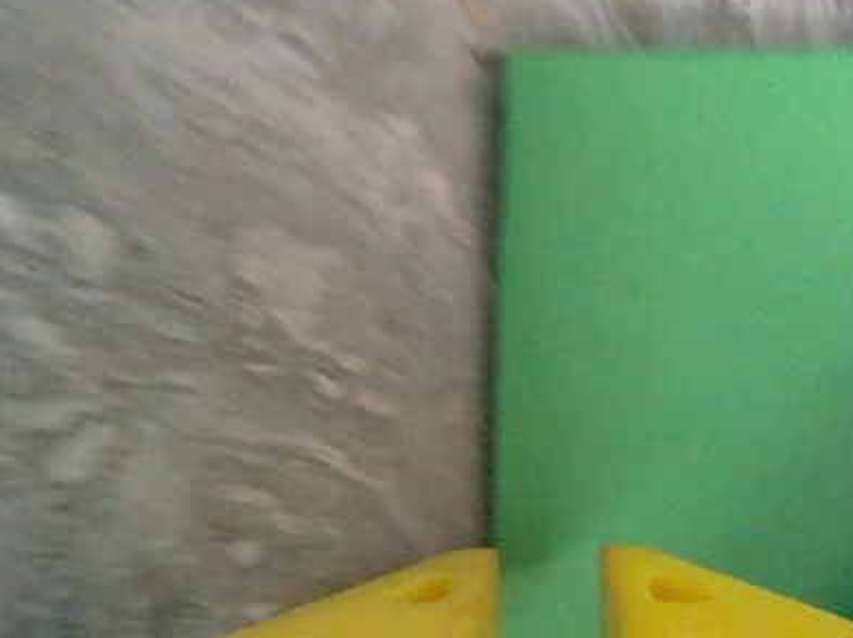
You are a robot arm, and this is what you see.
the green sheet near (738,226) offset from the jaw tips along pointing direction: 31 mm
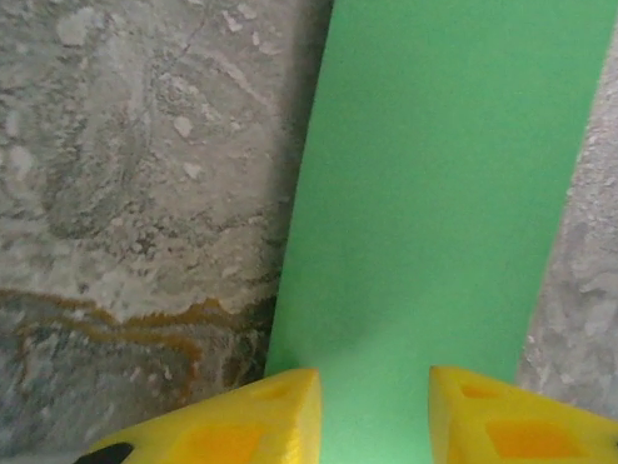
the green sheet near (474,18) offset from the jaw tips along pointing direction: 40 mm
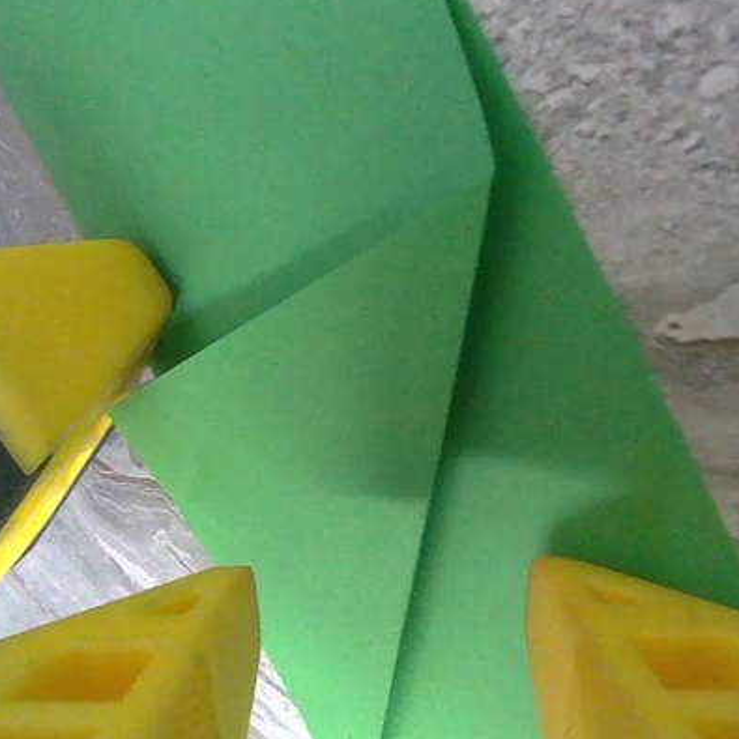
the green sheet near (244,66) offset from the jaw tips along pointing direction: 34 mm
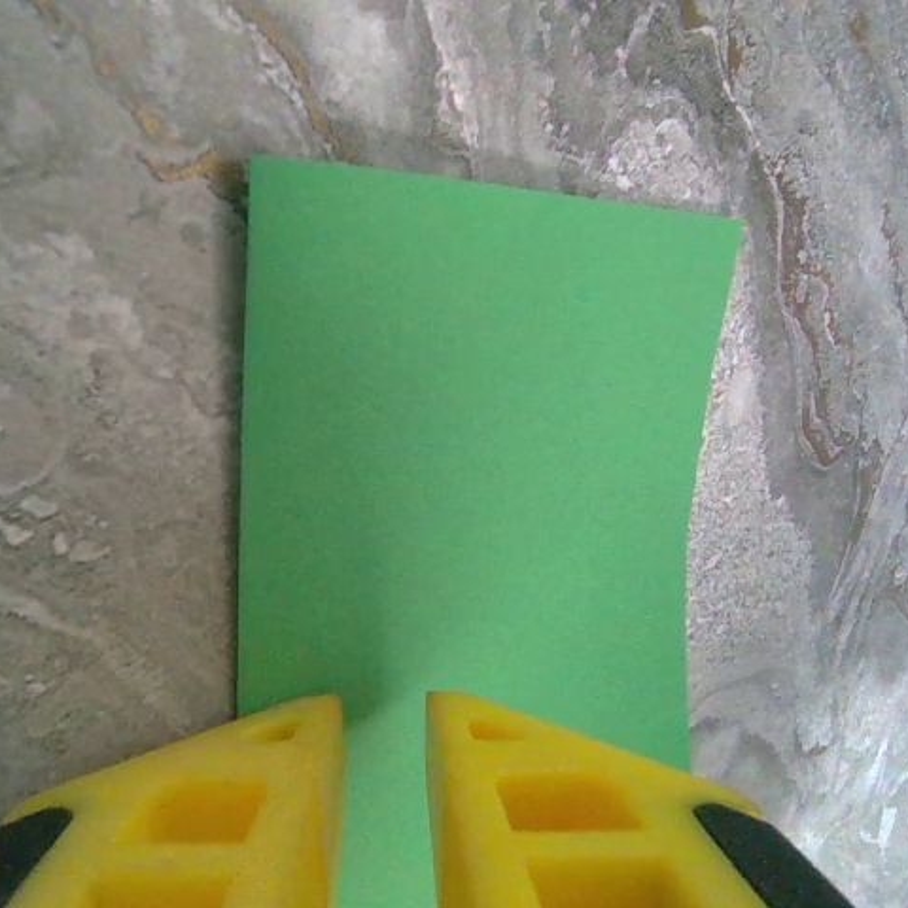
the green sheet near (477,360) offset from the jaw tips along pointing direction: 21 mm
